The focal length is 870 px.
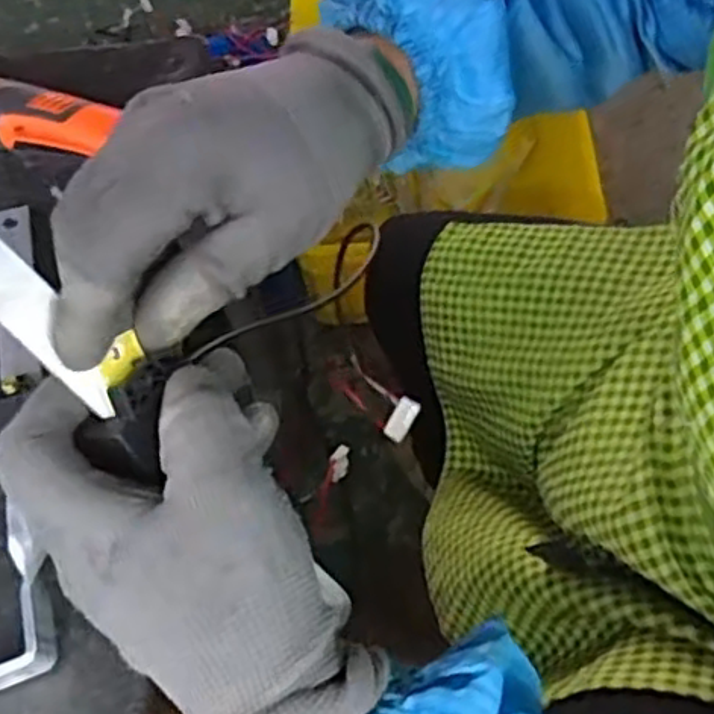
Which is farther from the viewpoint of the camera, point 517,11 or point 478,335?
point 478,335

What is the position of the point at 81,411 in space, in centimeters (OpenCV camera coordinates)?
(-9.5, 1.8, 30.7)

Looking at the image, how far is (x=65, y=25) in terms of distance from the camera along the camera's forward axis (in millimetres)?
1681

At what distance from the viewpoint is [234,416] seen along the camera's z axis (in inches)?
10.97

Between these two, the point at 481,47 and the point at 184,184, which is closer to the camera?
the point at 184,184

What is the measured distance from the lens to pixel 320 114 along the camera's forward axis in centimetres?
30.0

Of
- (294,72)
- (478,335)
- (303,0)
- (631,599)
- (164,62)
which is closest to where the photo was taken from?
(294,72)

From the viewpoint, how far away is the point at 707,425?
0.301m

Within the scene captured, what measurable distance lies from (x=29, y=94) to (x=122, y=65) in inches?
3.10

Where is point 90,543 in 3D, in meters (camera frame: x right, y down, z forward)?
(-0.078, 0.054, 0.267)

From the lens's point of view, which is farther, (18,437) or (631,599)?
(631,599)

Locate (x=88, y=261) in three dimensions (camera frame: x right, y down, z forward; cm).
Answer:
(-8.4, -3.0, 27.5)

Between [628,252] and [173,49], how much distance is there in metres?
0.351

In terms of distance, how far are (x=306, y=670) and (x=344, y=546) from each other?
0.896 metres

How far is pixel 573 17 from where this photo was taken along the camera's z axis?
37.4 centimetres

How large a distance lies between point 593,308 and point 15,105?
15.89 inches

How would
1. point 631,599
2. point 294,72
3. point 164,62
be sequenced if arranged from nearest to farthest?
point 294,72 → point 631,599 → point 164,62

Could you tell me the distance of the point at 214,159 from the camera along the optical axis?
28.1 centimetres

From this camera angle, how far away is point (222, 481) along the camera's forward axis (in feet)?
0.847

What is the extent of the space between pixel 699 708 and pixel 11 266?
33.9 centimetres

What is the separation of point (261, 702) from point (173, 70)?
418 millimetres

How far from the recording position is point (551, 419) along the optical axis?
62.8cm

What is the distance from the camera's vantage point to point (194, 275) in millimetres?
301
